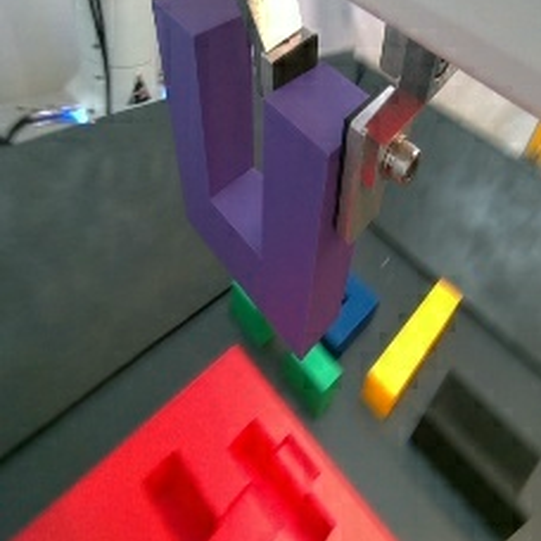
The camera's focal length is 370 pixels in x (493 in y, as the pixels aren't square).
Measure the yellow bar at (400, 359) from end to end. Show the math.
True size ~ 20.7 cm
Opposite edges: (369, 407), (450, 284)
Apparent size = sqrt((450 - 369)**2 + (407 - 284)**2) = 147 px
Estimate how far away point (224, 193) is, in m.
0.195
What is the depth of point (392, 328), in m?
0.546
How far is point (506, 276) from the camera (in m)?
0.582
